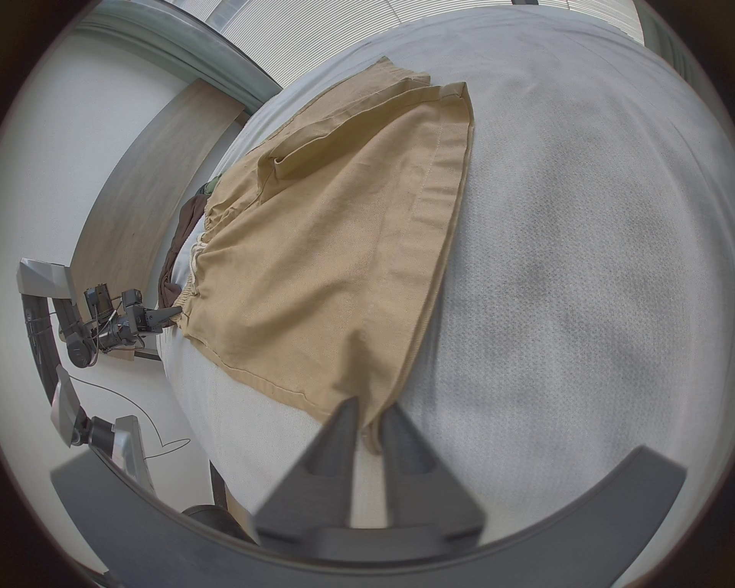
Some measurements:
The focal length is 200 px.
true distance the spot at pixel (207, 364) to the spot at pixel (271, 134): 46.2 cm
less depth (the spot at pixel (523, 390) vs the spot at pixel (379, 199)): the spot at pixel (523, 390)
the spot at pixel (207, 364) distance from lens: 22.0 cm
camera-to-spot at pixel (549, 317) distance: 6.4 cm
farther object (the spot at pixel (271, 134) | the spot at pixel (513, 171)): the spot at pixel (271, 134)
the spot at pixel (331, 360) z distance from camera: 11.1 cm
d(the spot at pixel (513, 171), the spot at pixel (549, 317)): 8.0 cm
